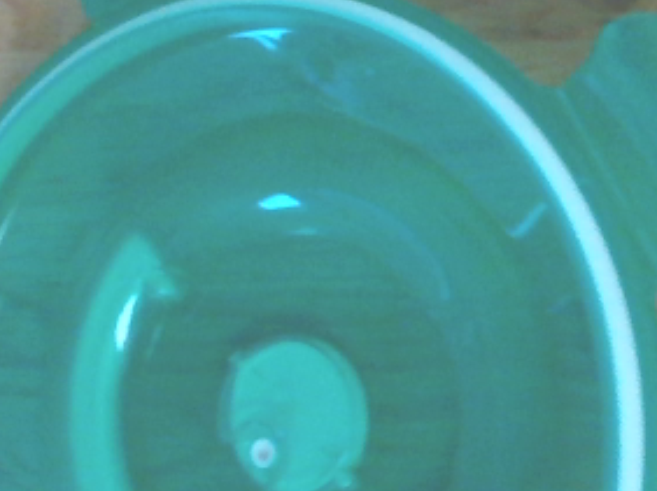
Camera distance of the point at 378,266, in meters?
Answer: I'd estimate 0.248 m.
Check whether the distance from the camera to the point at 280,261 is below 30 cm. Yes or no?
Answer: yes
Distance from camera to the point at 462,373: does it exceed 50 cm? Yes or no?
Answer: no
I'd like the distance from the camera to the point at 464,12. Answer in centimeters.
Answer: The depth is 26.2 cm.
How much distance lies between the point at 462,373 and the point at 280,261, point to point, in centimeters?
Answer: Roughly 3.9 cm.
